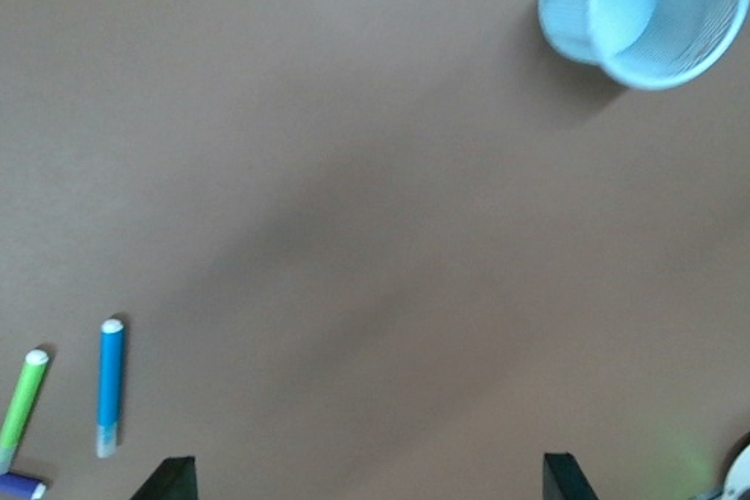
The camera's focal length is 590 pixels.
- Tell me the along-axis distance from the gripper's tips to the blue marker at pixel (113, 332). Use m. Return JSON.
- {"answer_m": 0.289}
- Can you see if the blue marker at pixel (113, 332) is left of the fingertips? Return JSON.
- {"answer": true}
